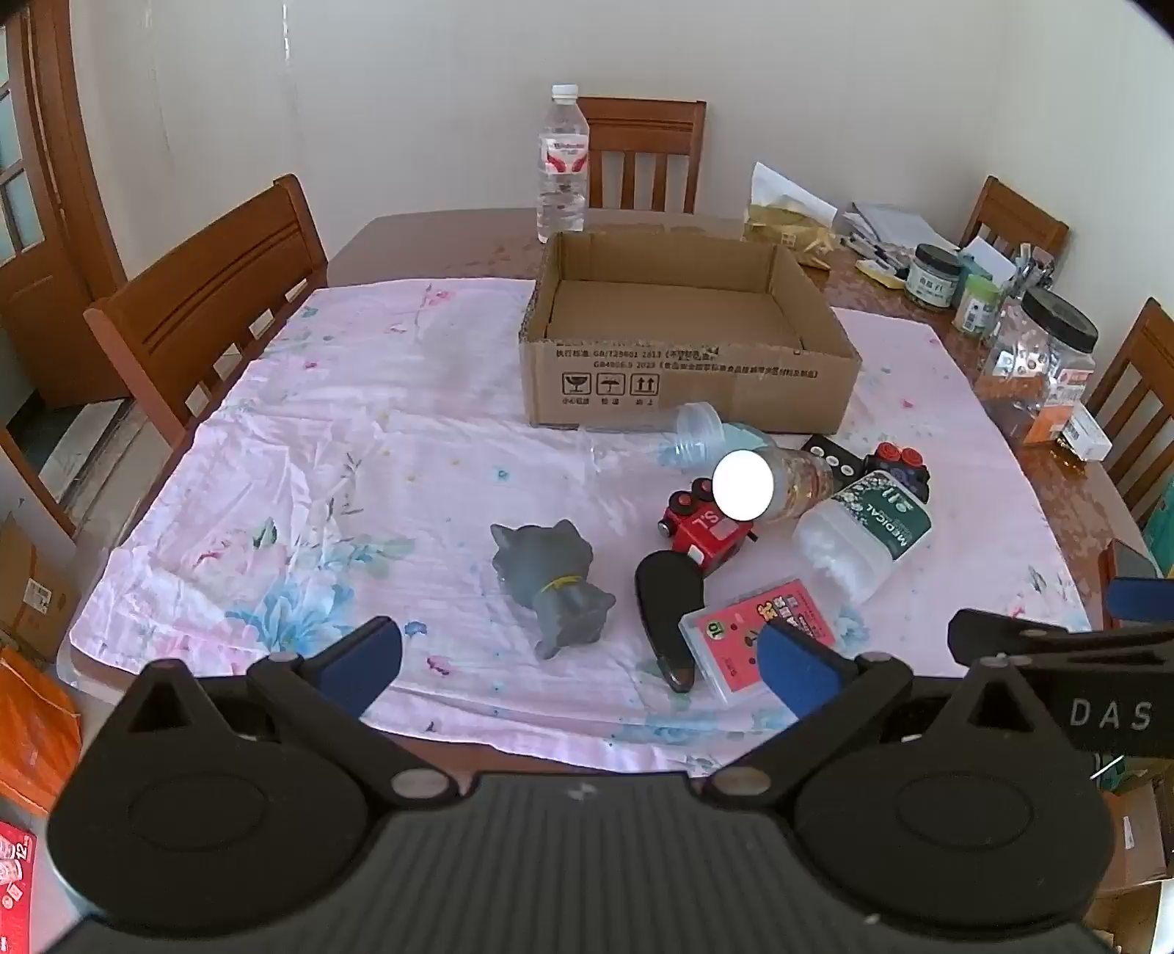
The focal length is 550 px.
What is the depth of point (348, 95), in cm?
108.5
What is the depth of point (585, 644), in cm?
29.2
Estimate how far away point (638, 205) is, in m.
1.30
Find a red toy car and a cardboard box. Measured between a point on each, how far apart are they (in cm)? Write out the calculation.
Red toy car: at (698, 531), depth ≈ 31.2 cm
Cardboard box: at (637, 323), depth ≈ 49.8 cm
Offset across the image ≈ 18.3 cm
Depth offset = 49.8 - 31.2 = 18.6 cm
Total distance = √(offset across the image² + depth offset²) = √(18.3² + 18.6²) = 26.1 cm
